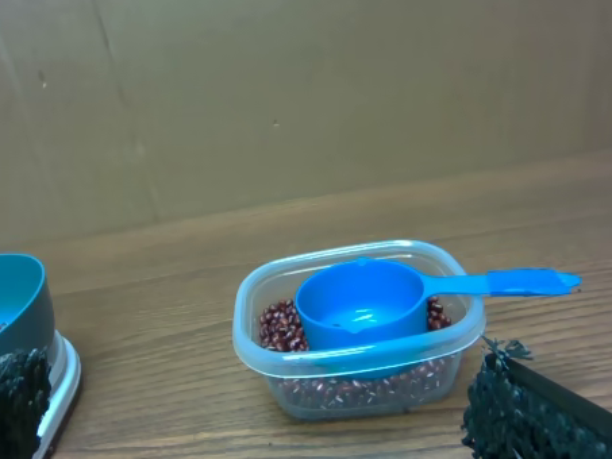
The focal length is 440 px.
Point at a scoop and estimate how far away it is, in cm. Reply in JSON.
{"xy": [364, 297], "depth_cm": 33.4}
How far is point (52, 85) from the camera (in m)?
0.573
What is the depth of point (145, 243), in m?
0.599
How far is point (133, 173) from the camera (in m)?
0.625
